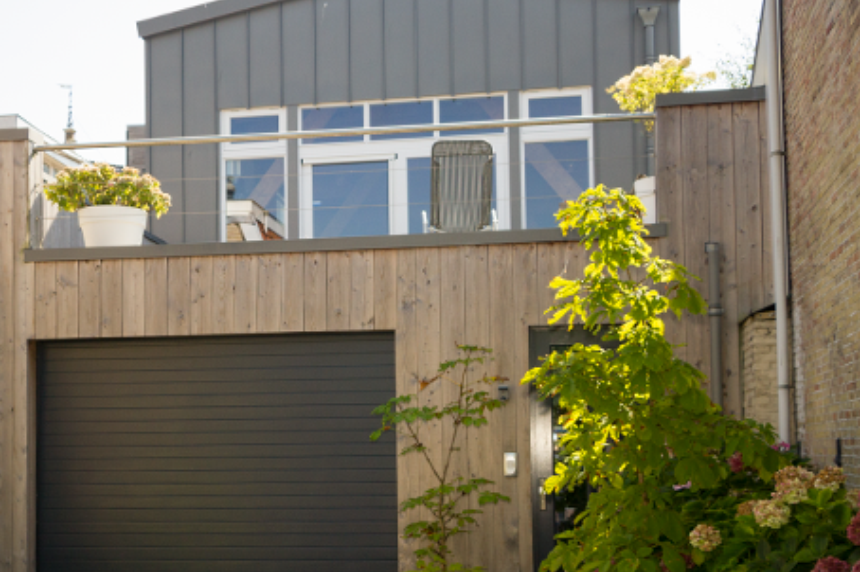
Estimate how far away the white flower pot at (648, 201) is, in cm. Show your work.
Opposite edges: (644, 175), (645, 223)
Actual span ≈ 39.1 cm
Span in pixels = √((645 - 644)² + (223 - 175)²) = 48 px
Focal length ≈ 1030 px
Depth = focal length · actual span / span in pixels = 1030 · 39.1 / 48 = 839.0 cm
